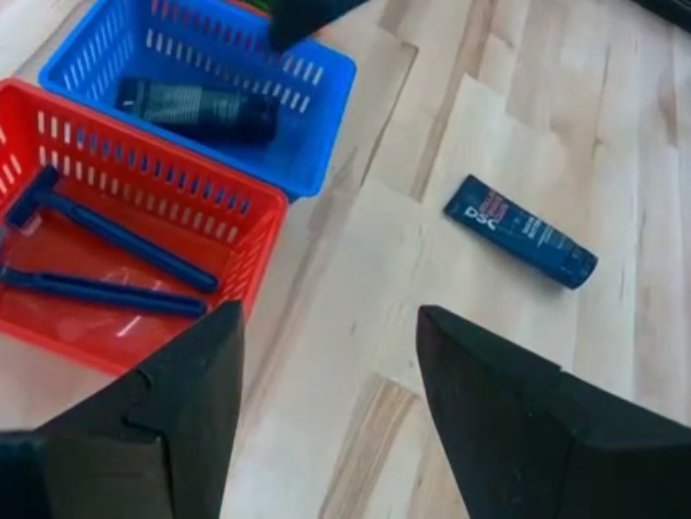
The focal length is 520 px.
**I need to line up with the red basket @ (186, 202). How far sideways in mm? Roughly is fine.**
68 millimeters left

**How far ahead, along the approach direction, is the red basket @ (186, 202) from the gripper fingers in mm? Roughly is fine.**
About 192 millimeters

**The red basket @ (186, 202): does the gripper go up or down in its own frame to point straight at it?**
Down

